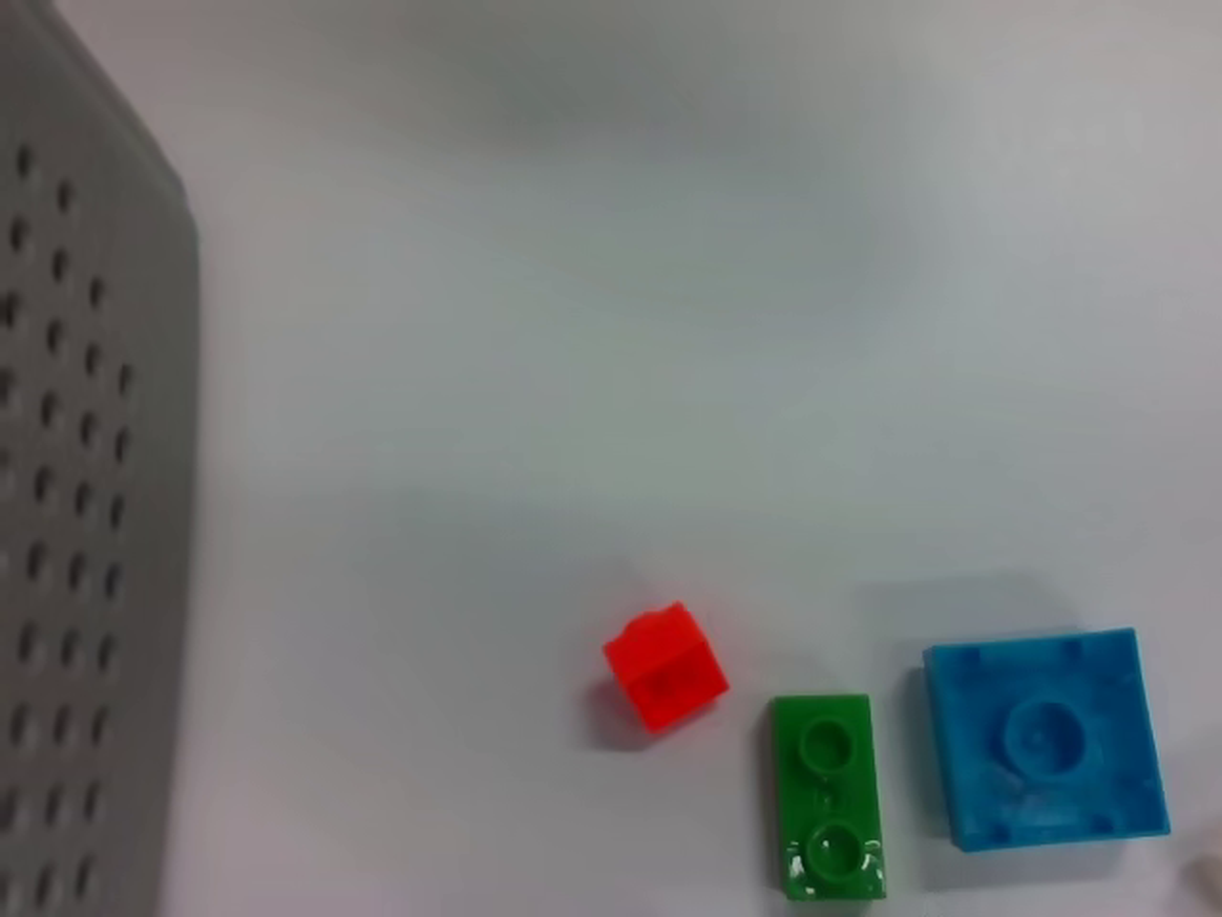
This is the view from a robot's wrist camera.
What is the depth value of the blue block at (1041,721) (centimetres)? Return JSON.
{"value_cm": 18.6}

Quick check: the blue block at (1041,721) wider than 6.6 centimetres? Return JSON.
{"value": false}

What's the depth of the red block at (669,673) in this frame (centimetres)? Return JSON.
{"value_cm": 18.8}

